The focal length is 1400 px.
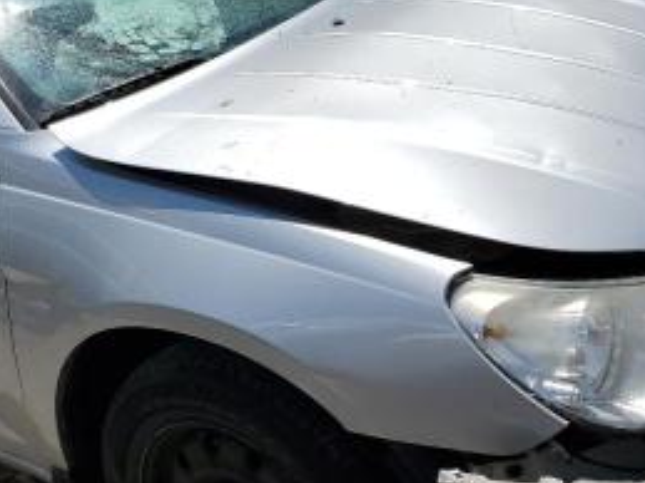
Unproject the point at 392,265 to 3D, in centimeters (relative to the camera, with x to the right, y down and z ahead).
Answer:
(11, 4, 234)

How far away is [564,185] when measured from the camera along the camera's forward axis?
7.87 ft

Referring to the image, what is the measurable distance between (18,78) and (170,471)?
89 cm

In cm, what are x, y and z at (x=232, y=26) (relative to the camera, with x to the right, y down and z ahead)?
(-21, -49, 321)

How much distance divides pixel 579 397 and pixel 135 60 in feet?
4.25

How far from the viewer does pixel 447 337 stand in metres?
2.26

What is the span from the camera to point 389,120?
2.59 m

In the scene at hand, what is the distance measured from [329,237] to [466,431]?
41 cm

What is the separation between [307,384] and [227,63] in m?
0.90

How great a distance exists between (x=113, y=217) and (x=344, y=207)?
48cm

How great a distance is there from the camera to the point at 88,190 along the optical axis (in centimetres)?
269

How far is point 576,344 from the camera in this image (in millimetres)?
2248

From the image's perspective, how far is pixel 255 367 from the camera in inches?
98.2

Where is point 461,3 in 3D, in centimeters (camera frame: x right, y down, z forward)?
(30, -52, 311)

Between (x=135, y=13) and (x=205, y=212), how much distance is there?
31.7 inches

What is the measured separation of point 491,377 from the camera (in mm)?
2223

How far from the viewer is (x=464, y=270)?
2311 mm

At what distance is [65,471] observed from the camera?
9.67 feet
